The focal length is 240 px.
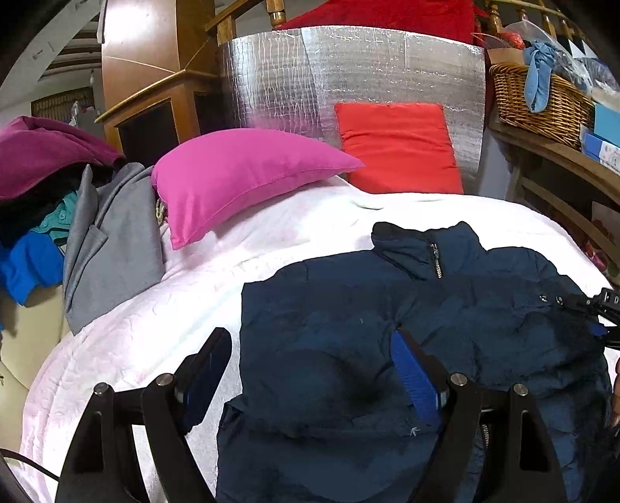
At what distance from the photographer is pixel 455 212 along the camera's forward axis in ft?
1.690

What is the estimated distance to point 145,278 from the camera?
1.338 ft

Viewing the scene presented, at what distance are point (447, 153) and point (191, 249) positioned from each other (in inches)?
33.80

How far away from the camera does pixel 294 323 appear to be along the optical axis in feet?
0.776

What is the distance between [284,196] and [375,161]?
37.4 centimetres

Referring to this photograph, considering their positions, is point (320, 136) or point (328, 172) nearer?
point (328, 172)

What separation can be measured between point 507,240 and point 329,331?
46.1cm

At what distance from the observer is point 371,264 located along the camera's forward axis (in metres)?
0.342

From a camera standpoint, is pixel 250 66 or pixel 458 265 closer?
pixel 458 265

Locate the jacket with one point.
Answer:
(388,331)

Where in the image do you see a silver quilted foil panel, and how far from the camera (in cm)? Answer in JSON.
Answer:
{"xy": [348, 72], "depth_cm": 71.6}

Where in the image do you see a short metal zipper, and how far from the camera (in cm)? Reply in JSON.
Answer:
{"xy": [436, 259], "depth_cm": 30.6}

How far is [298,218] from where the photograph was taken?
491mm

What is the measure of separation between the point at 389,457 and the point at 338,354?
0.359ft

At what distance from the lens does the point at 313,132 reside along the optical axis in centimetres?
87.7

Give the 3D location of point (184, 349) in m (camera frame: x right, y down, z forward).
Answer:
(-0.165, 0.126, 0.266)

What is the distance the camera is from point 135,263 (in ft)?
1.329

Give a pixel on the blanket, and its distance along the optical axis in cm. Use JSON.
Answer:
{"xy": [152, 331], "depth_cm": 29.9}

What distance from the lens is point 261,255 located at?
0.452 m

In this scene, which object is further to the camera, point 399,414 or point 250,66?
point 250,66

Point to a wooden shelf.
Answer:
(564, 158)

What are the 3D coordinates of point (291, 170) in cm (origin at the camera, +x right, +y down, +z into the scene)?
(-3.4, -15.2, 43.4)
